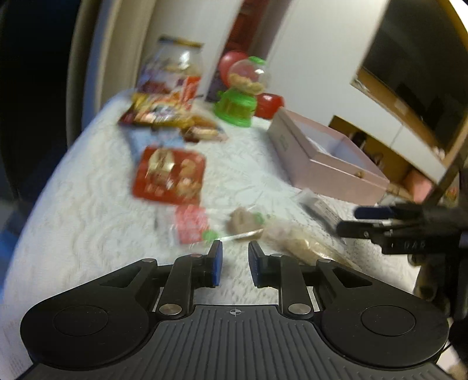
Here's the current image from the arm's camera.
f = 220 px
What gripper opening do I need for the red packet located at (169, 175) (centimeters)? 7.1 centimetres
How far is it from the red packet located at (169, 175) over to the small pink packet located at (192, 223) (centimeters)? 5.6 centimetres
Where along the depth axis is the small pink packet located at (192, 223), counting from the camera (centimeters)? 19.5 centimetres
